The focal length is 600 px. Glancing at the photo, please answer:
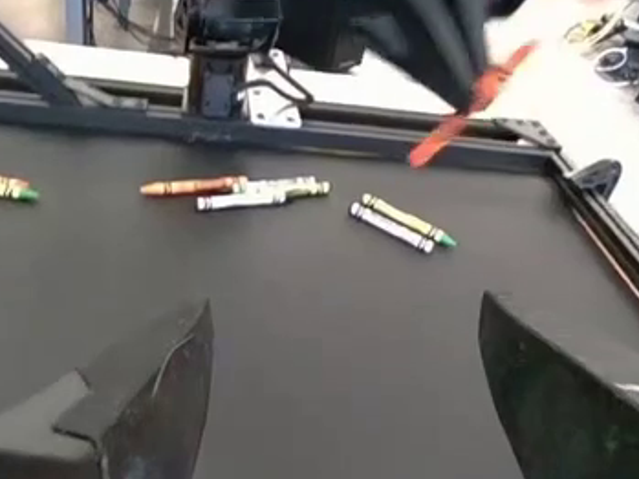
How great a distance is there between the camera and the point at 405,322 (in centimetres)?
43.4

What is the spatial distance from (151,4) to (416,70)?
104.84 inches

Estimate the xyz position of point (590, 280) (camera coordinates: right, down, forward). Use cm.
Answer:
(23.0, 3.5, 51.7)

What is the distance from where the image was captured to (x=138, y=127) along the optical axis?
22.16 inches

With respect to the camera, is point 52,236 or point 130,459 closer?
point 130,459

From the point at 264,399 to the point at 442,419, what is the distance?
0.111 m

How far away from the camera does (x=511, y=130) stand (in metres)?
0.679

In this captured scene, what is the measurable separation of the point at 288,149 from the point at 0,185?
266 mm

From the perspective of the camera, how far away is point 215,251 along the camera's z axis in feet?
1.495

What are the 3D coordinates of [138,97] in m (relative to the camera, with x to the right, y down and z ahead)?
(-0.188, -0.147, 0.601)

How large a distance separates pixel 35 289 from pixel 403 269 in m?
0.274

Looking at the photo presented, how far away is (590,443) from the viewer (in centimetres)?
7.3

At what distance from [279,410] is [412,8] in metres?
0.233

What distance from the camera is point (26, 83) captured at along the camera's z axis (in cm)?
52.0

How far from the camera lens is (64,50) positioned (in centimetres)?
68.0

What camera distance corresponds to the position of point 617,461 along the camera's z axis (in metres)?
0.068

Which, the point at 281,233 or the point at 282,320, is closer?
the point at 282,320

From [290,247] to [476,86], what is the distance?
248 millimetres

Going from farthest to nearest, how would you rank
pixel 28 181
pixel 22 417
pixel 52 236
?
pixel 28 181 → pixel 52 236 → pixel 22 417

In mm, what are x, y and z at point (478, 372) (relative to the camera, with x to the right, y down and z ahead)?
(107, 90, 410)

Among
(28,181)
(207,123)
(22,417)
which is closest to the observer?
(22,417)

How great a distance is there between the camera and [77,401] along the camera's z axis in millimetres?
64

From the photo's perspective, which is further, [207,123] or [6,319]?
[207,123]
